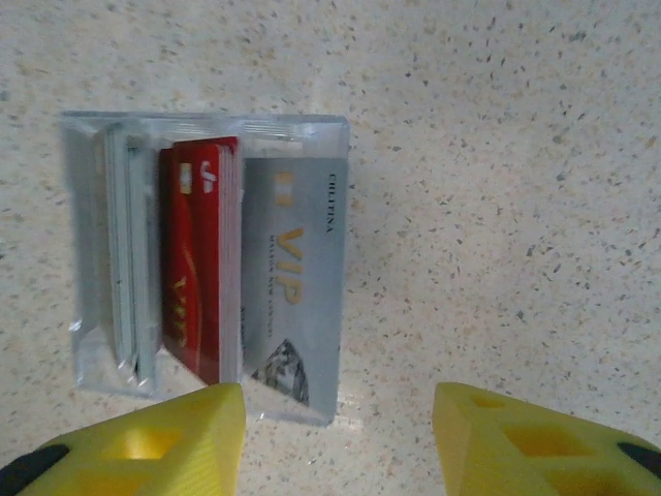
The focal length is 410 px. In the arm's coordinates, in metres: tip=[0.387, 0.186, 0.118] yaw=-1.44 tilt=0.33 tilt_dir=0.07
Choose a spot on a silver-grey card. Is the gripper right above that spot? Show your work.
Silver-grey card: pixel (294, 279)
Where the gripper would land: (334, 339)
Error right in the image ≈ -0.014 m
Error up in the image ≈ 0.020 m
Image right, in the arm's axes = (cos(yaw), sin(yaw)) = (cos(-1.44), sin(-1.44)) = (0.130, -0.991)
Image up, in the arm's axes = (-sin(yaw), cos(yaw)) = (0.991, 0.130)
Move = error right * image right + error up * image up = -0.014 * (0.130, -0.991) + 0.020 * (0.991, 0.130) = (0.018, 0.016) m
New position = tip + move = (0.387, 0.186) + (0.018, 0.016) = (0.405, 0.202) m
Distance to move = sqrt(0.018^2 + 0.016^2) = 0.024 m
Lined up (within 0.02 m)? 0.024 >= 0.02, so no
